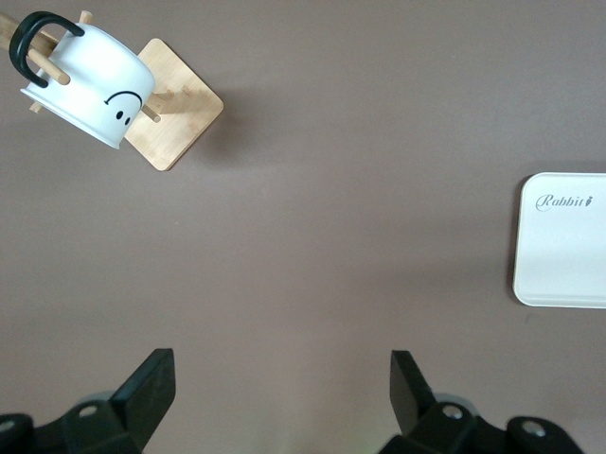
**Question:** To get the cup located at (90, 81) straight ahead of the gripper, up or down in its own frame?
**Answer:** up

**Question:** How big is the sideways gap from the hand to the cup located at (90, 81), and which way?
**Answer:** left: 18.7 centimetres

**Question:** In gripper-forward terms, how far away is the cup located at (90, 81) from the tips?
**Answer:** around 18.4 centimetres

